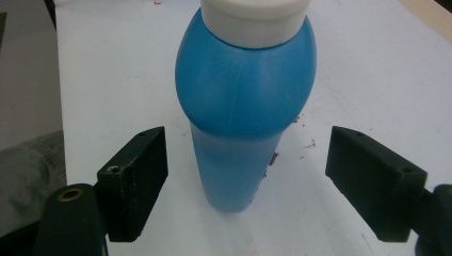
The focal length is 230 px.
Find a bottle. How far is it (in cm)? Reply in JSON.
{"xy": [245, 61], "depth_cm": 6.8}
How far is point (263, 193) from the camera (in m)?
0.22
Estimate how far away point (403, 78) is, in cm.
28.6
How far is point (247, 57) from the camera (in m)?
0.07
